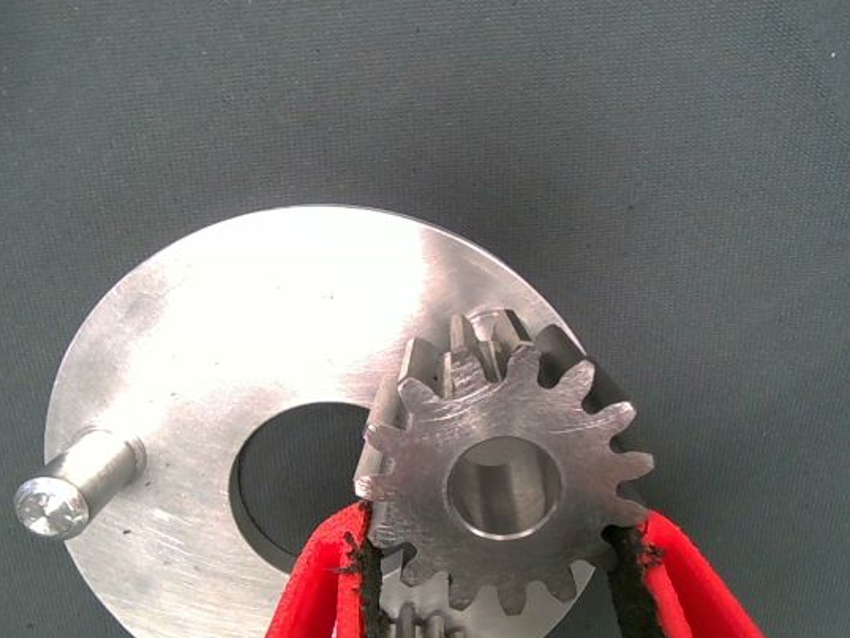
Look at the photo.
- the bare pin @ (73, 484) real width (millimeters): 13
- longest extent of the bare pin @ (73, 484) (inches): 1.0
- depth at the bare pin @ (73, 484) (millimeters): 118
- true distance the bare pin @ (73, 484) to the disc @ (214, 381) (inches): 1.3
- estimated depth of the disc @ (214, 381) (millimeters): 136
